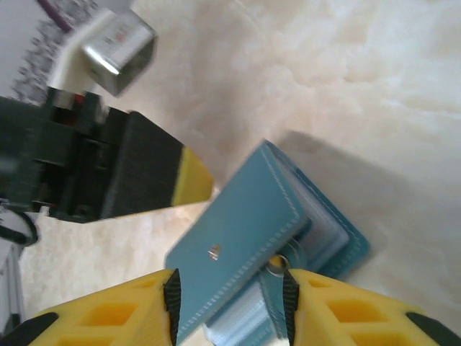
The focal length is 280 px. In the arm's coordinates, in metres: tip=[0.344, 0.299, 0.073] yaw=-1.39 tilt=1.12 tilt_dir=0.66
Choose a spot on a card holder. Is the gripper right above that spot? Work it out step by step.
Card holder: at (269, 212)
Where the gripper would land: (319, 293)
Error right in the image ≈ 0.001 m
Error up in the image ≈ 0.029 m
Image right, in the arm's axes = (cos(yaw), sin(yaw)) = (cos(-1.39), sin(-1.39)) = (0.180, -0.984)
Image up, in the arm's axes = (-sin(yaw), cos(yaw)) = (0.984, 0.180)
Move = error right × image right + error up × image up = 0.001 × (0.180, -0.984) + 0.029 × (0.984, 0.180) = (0.029, 0.004) m
Goal = tip + move = (0.344, 0.299) + (0.029, 0.004) = (0.373, 0.303) m
Distance to move = √(0.029² + 0.004²) = 0.029 m
Lined up (within 0.02 m)? 0.029 ≥ 0.02, so no
